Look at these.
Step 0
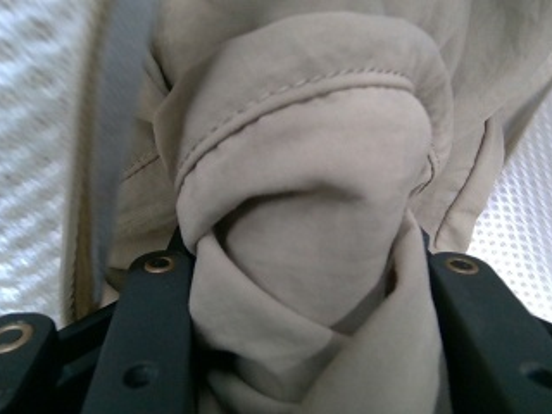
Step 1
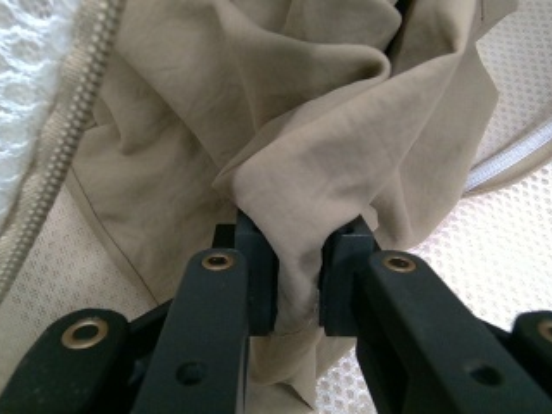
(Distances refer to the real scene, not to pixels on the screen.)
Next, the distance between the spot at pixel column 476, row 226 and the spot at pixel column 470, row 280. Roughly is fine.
0.02 metres
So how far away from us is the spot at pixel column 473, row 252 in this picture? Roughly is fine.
0.16 metres
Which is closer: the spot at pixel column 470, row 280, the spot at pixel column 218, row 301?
the spot at pixel column 218, row 301
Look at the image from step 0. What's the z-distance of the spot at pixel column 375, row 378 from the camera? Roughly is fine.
0.06 metres
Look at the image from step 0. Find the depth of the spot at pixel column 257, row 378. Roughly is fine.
0.07 metres
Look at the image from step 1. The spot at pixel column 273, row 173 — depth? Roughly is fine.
0.08 metres
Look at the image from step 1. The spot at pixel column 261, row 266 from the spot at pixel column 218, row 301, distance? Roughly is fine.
0.02 metres
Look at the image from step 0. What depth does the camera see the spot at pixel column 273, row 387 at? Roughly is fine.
0.06 metres
